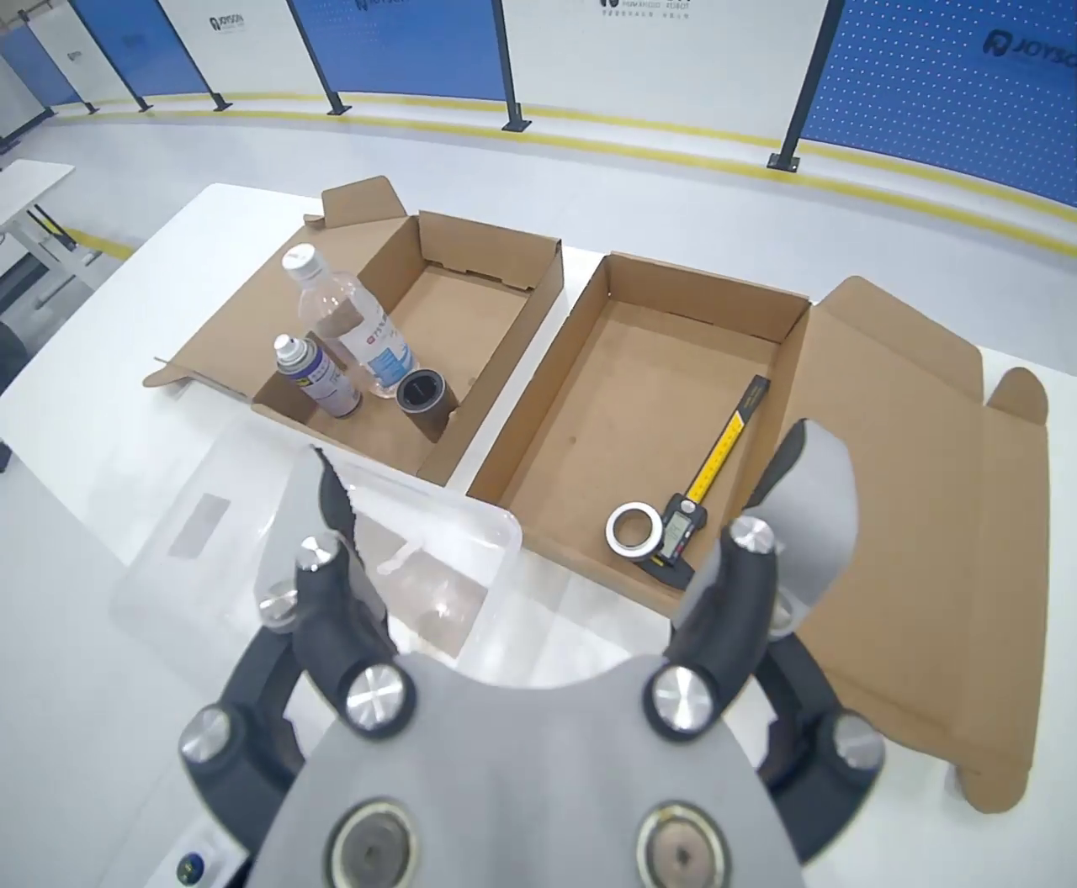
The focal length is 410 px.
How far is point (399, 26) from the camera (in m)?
2.125
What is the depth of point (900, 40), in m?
1.323
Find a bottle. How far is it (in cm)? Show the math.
Location: (338, 306)
Endpoints: (323, 340), (371, 293)
Span in pixels = √((371 − 323)² + (340 − 293)²) = 67 px
Actual span ≈ 6.2 cm
Distance = focal length × actual span ÷ span in pixels = 410 × 6.2 ÷ 67 = 37.9 cm
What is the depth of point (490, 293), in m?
0.524
